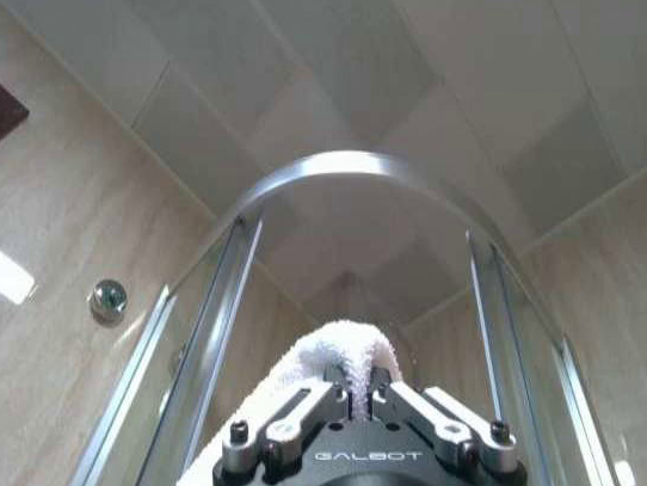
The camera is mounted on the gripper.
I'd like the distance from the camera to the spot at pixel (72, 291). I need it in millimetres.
1061 mm
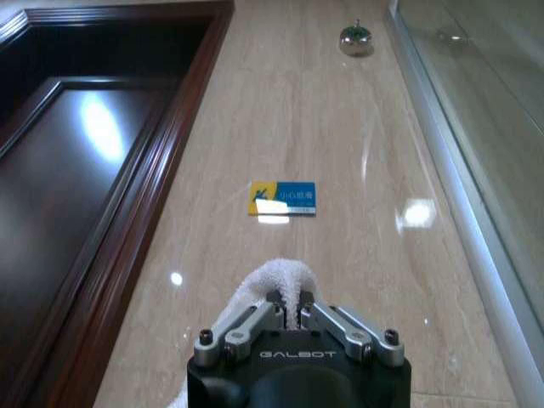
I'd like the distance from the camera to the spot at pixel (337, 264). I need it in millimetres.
422 mm
